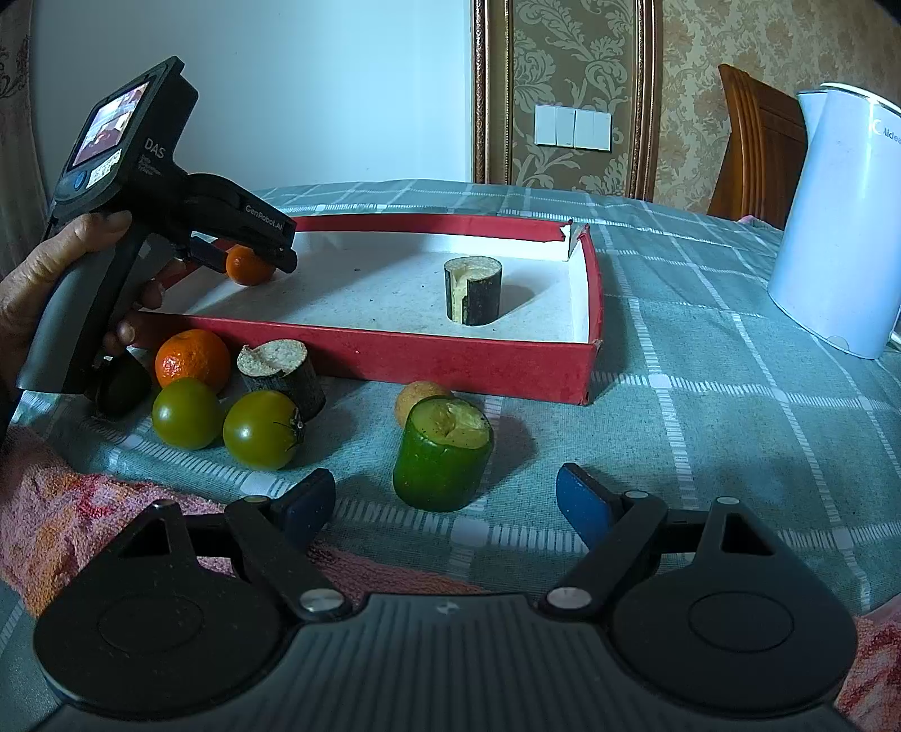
[request] What displacement of the checked teal cloth at pixel (714,397), in camera-frame left/right, up/down and forward/back, would make it coincide with the green cut cylinder at pixel (449,438)? Use metres. Positive means right and up and forward.
[reply] [-0.151, -0.009, -0.058]
[request] width of the green cut cylinder more than 0.05 meters? Reply YES or NO.
[reply] NO
